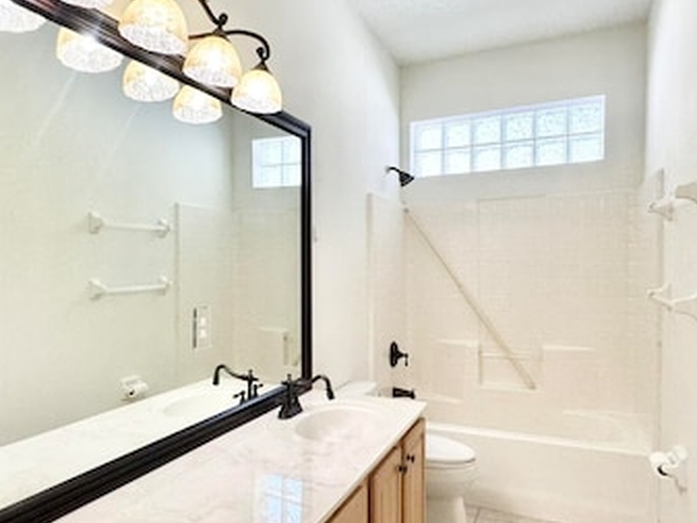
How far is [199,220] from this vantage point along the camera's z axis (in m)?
1.74

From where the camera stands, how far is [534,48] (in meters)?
3.58

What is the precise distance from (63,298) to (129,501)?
0.52m

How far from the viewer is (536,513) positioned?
2.97 m

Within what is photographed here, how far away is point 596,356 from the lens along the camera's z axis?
11.3ft

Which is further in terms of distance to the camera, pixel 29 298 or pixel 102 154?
pixel 102 154

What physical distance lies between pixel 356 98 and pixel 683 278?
1.79 meters

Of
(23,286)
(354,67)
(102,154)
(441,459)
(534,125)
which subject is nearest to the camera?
(23,286)

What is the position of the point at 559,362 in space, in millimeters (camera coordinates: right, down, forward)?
(1300, 653, 3502)

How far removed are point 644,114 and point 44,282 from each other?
11.3 feet

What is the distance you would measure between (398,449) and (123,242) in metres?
1.16

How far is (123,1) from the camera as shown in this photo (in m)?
1.38

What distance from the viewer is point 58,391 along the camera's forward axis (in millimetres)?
1176

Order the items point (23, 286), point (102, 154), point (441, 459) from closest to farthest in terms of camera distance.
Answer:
point (23, 286), point (102, 154), point (441, 459)

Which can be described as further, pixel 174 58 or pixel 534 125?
pixel 534 125

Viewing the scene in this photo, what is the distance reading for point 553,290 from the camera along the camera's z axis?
140 inches

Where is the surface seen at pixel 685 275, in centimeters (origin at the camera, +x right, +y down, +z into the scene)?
(132, 7, 229)

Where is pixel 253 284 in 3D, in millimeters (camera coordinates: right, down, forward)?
(-393, 93, 2037)

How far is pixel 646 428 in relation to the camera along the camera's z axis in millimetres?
3221

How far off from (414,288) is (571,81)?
1626 mm

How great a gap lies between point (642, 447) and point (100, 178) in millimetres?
2983

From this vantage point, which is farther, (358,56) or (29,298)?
(358,56)

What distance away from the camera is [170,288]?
1600 mm
